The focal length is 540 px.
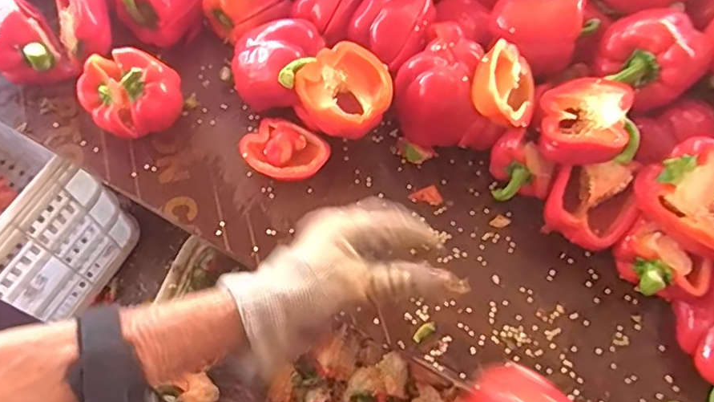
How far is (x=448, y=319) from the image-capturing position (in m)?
0.507

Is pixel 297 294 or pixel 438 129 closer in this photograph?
pixel 297 294

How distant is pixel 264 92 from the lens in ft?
1.790

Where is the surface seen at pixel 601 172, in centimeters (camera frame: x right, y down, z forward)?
(23.5, -2.8, 52.9)

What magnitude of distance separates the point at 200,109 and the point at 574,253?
1.362 feet

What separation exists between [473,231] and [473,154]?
90mm

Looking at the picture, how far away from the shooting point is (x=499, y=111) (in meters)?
0.477

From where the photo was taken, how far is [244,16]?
22.29 inches

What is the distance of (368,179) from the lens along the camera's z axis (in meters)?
0.560

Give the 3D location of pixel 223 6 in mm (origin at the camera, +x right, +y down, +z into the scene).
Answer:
(-140, -203, 559)

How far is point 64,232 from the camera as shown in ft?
2.229

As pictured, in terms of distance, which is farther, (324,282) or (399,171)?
(399,171)

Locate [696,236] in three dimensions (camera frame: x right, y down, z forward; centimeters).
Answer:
(29.8, 3.1, 48.4)

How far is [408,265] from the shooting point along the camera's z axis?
349 mm

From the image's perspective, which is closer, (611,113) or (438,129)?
(611,113)

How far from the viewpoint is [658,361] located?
511 mm

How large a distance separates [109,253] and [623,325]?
2.308 feet

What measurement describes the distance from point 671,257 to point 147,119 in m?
0.510

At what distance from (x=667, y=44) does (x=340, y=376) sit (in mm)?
471

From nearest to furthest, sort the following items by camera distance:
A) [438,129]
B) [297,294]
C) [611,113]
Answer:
[297,294] → [611,113] → [438,129]

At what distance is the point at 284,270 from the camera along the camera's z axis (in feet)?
1.135

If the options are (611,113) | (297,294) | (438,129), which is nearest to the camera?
(297,294)

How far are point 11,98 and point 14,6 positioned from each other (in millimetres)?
98
